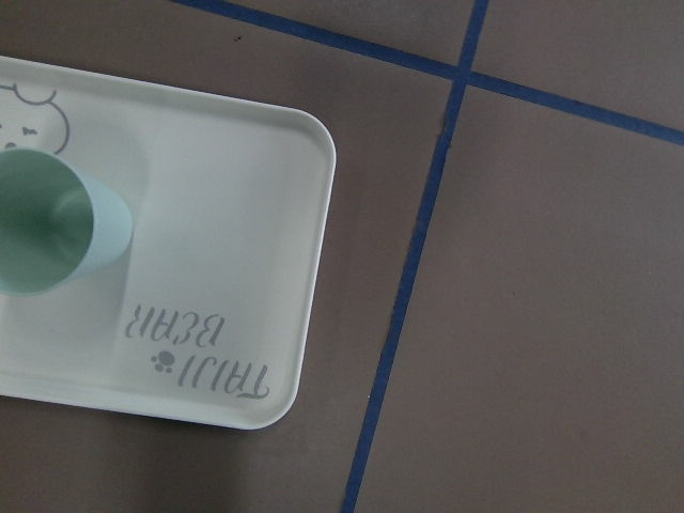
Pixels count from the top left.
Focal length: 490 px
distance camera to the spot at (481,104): 14.2 inches
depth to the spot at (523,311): 14.5 inches
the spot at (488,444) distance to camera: 14.6 inches
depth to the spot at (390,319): 14.2 inches
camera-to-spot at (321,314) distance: 14.1 inches
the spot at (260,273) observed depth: 13.9 inches
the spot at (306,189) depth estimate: 13.8 inches
